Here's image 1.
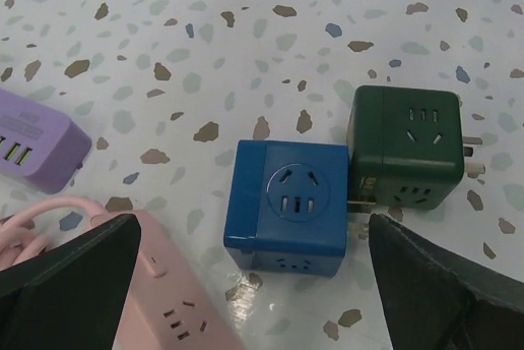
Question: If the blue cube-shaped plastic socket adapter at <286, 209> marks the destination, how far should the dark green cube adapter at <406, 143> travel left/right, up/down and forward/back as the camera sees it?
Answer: Left by 2.5 inches / down by 1.3 inches / back by 0.5 inches

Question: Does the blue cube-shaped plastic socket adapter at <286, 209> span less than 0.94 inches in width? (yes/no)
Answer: No

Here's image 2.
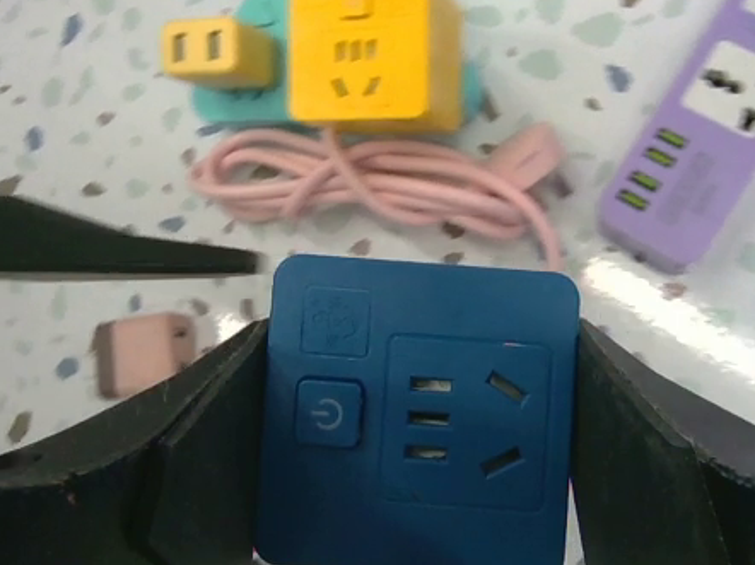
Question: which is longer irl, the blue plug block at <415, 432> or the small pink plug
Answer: The blue plug block

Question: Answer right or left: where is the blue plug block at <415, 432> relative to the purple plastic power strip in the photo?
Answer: Left

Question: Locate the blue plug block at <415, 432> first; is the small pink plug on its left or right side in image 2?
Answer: Right

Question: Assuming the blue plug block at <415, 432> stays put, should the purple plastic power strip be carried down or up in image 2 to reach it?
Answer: Down

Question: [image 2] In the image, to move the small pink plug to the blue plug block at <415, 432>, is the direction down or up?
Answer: Down

